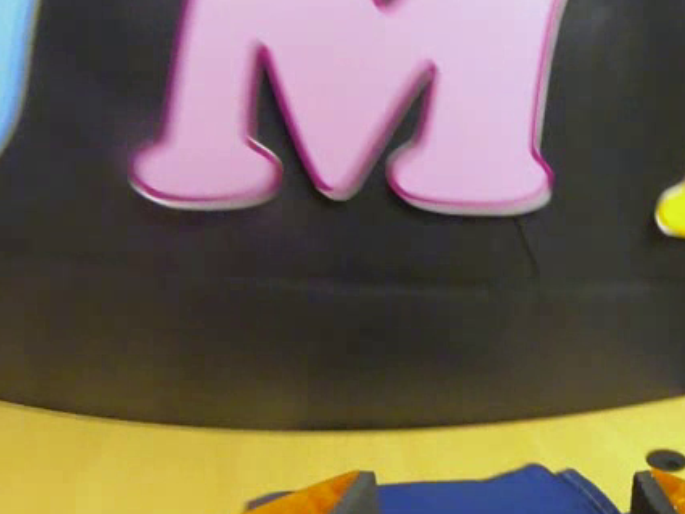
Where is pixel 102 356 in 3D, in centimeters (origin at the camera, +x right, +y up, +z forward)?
(-24.4, -10.5, 46.4)

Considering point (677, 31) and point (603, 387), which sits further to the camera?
point (603, 387)

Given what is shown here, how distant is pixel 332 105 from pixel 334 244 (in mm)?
119

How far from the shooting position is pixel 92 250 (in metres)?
0.396

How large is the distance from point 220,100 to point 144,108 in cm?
5.9

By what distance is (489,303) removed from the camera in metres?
0.434

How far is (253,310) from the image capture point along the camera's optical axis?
0.432 m

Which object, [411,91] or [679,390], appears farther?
[679,390]

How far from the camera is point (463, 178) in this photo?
1.230ft

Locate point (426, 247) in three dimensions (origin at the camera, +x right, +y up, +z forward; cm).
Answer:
(6.5, 0.9, 40.7)

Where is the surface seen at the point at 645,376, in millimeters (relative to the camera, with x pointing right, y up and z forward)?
(312, -150, 474)

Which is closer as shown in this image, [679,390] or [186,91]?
[186,91]

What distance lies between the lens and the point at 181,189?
1.228ft

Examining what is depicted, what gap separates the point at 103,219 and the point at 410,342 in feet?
0.938

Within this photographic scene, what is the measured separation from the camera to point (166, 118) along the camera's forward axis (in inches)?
13.71

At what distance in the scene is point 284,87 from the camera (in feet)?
1.113

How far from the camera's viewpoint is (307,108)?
13.63 inches

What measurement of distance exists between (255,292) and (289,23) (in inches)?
9.08

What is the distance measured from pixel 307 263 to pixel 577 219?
0.734 feet

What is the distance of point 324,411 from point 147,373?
0.594 feet

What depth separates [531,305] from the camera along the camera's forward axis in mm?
435
